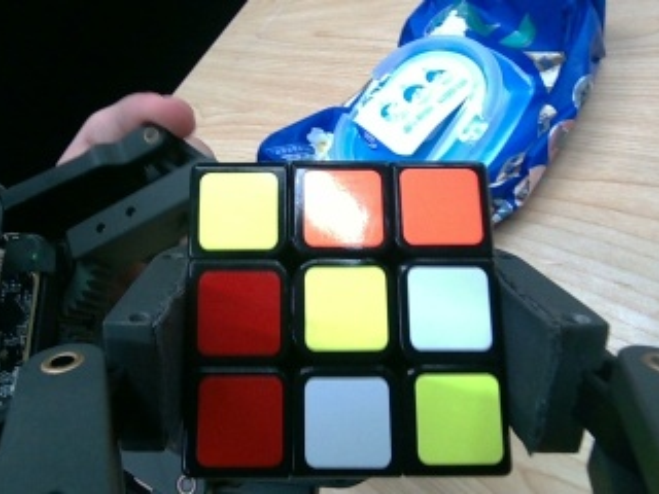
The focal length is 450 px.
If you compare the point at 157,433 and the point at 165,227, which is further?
the point at 165,227

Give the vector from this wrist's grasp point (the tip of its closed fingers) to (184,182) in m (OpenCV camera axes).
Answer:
(-0.041, -0.027, 0.010)

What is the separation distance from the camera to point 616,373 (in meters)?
0.066

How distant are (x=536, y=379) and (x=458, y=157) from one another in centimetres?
17.3

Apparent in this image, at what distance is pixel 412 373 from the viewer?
82 mm

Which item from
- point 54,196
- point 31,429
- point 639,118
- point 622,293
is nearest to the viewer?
point 31,429

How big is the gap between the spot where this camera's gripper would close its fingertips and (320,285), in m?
0.029

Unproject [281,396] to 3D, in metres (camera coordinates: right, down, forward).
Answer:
(-0.009, 0.027, 0.079)

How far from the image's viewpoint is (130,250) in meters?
0.127

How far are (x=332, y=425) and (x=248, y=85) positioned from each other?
0.383m

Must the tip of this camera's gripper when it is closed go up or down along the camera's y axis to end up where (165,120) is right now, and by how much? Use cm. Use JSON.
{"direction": "up", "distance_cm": 4.7}

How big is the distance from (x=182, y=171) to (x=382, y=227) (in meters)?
0.065

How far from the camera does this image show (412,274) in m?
0.086

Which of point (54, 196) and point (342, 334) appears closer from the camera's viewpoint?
point (342, 334)

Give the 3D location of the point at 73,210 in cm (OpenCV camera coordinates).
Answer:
(-7.7, -1.1, 12.9)

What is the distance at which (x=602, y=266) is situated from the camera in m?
0.187

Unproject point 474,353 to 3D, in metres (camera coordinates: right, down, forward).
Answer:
(0.026, 0.019, 0.084)

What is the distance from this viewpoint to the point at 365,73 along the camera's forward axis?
32.9cm

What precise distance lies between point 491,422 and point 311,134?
21.6 centimetres

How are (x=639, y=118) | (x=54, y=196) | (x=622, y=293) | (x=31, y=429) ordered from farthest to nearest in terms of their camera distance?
(x=639, y=118)
(x=622, y=293)
(x=54, y=196)
(x=31, y=429)

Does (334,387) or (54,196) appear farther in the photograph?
(54,196)

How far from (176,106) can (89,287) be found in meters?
0.060

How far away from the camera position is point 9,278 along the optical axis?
11.2 centimetres

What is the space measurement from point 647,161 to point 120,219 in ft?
0.694

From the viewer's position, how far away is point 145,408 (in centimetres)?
6.7

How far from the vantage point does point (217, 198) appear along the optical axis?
0.086 metres

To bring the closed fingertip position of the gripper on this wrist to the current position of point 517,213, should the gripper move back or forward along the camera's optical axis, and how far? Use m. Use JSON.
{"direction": "forward", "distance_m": 0.104}
